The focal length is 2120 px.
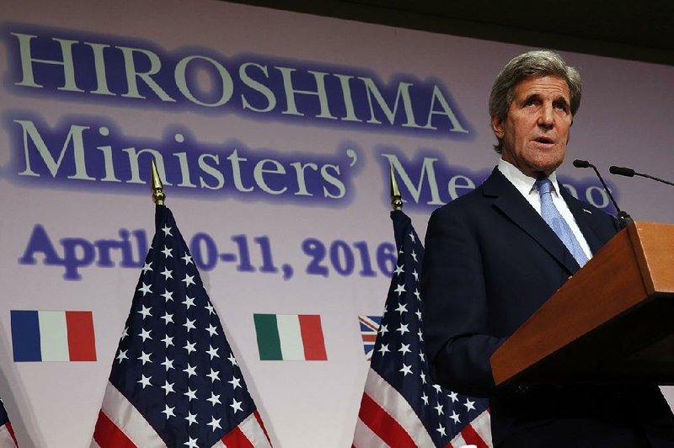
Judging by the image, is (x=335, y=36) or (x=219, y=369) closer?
(x=219, y=369)

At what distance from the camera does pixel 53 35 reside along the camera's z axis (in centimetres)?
885

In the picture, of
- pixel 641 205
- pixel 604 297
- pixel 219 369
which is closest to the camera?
pixel 604 297

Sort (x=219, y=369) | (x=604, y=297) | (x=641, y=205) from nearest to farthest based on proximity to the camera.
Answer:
(x=604, y=297)
(x=219, y=369)
(x=641, y=205)

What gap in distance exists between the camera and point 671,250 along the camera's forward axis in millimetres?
2695

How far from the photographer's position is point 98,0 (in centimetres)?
915

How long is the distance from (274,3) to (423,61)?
32.2 inches

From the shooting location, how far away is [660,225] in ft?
8.96

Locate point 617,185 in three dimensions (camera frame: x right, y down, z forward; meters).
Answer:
(1.39, -0.19, 10.47)

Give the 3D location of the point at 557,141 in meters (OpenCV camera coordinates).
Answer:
(0.45, -0.17, 4.30)

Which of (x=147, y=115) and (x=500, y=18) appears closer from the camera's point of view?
(x=147, y=115)

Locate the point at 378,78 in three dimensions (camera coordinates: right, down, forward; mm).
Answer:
(197, -686, 10016)

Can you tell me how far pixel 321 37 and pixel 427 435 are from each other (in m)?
2.81

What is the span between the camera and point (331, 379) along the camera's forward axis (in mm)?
8427

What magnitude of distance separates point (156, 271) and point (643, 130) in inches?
156

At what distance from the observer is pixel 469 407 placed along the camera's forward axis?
8.08 metres

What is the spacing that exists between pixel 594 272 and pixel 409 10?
322 inches

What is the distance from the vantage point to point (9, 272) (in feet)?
25.4

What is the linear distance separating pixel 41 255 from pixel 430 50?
3.13m

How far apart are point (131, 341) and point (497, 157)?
3110 millimetres

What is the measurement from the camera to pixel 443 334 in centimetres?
377

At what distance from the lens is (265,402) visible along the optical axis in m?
8.15
